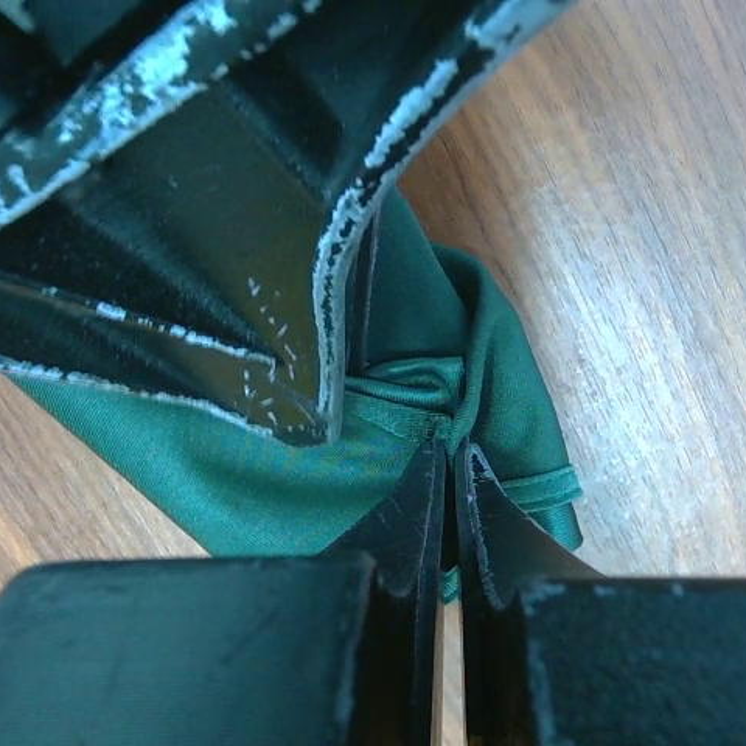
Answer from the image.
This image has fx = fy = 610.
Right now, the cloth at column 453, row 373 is 2.1 centimetres from the gripper tips.
